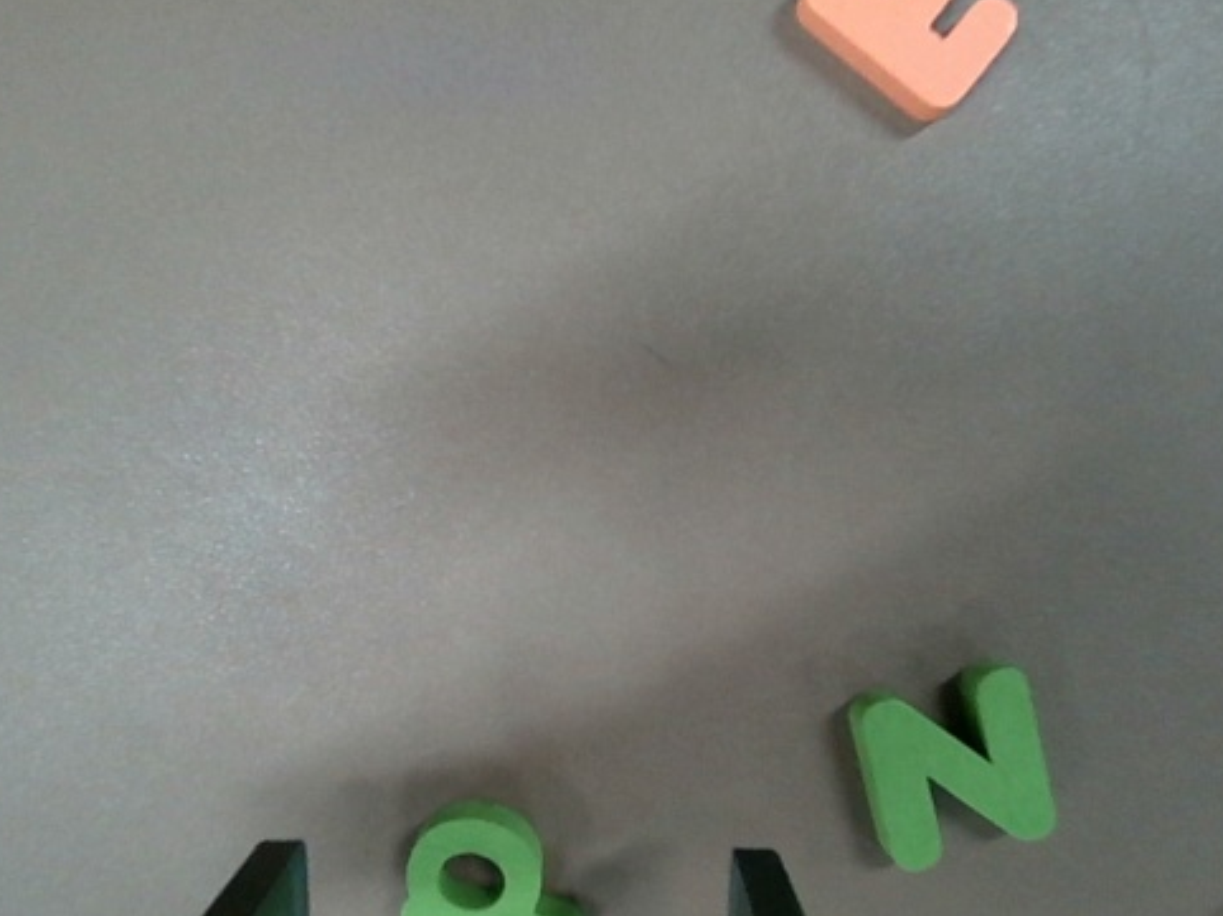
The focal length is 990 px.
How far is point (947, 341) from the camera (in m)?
0.169
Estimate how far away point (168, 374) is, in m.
0.171
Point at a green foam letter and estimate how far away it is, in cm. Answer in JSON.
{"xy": [907, 754], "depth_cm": 16.9}
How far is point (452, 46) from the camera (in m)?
0.165
